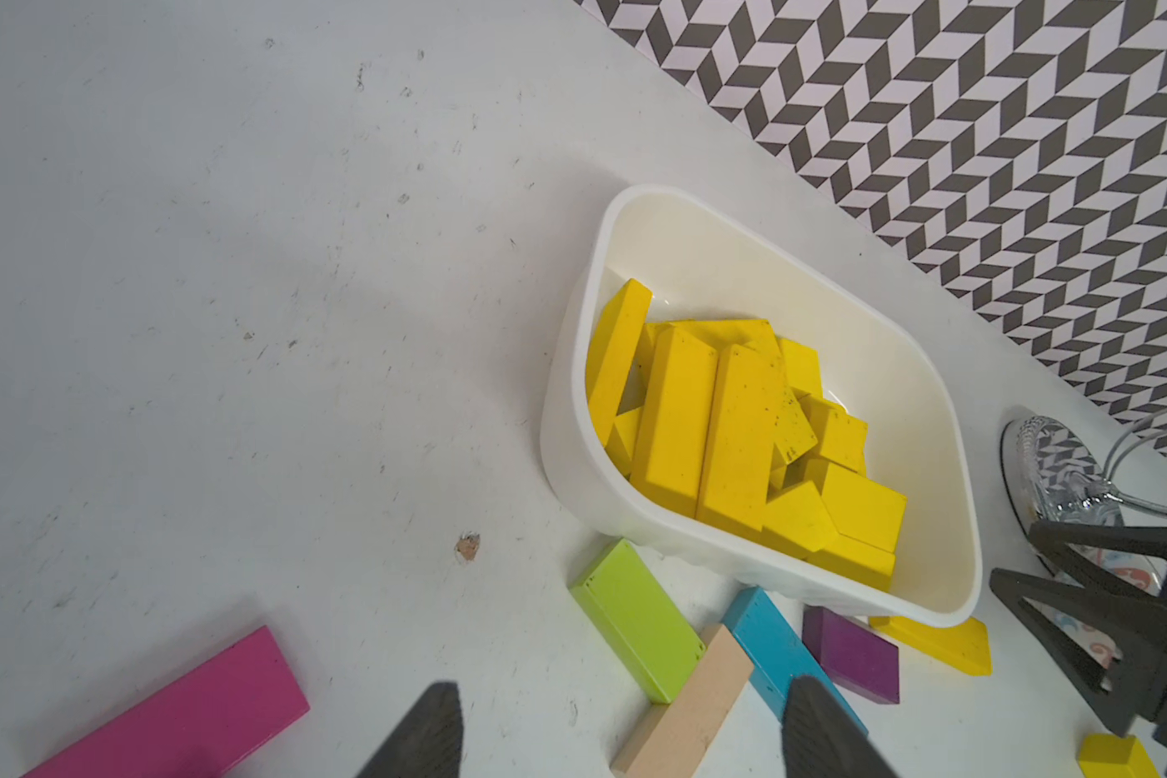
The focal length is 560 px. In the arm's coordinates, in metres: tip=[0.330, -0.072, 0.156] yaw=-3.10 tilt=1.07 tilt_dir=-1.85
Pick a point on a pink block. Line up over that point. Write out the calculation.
Pink block: pixel (140, 766)
Going straight down, the gripper lands at: (398, 700)
Gap right in the picture ~ -0.072 m
Gap up in the picture ~ -0.015 m
Picture right, in the arm's axes = (cos(yaw), sin(yaw)) = (cos(-3.10), sin(-3.10)) = (-0.999, -0.042)
Picture up, in the arm's axes = (-sin(yaw), cos(yaw)) = (0.042, -0.999)
Move = gap right * picture right + gap up * picture up = -0.072 * (-0.999, -0.042) + (-0.015) * (0.042, -0.999) = (0.071, 0.018) m
New position = tip + move = (0.330, -0.072) + (0.071, 0.018) = (0.401, -0.054) m
Length of the move = sqrt(0.071**2 + 0.018**2) = 0.073 m
Already lined up (within 0.02 m)? 0.073 >= 0.02, so no
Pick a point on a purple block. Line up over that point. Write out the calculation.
Purple block: pixel (850, 652)
Going straight down, the gripper lands at: (398, 700)
Gap right in the picture ~ 0.231 m
Gap up in the picture ~ 0.023 m
Picture right, in the arm's axes = (cos(yaw), sin(yaw)) = (cos(-3.10), sin(-3.10)) = (-0.999, -0.042)
Picture up, in the arm's axes = (-sin(yaw), cos(yaw)) = (0.042, -0.999)
Move = gap right * picture right + gap up * picture up = 0.231 * (-0.999, -0.042) + 0.023 * (0.042, -0.999) = (-0.230, -0.033) m
New position = tip + move = (0.330, -0.072) + (-0.230, -0.033) = (0.100, -0.105) m
Length of the move = sqrt((-0.230)**2 + (-0.033)**2) = 0.232 m
Already lined up (within 0.02 m)? 0.232 >= 0.02, so no
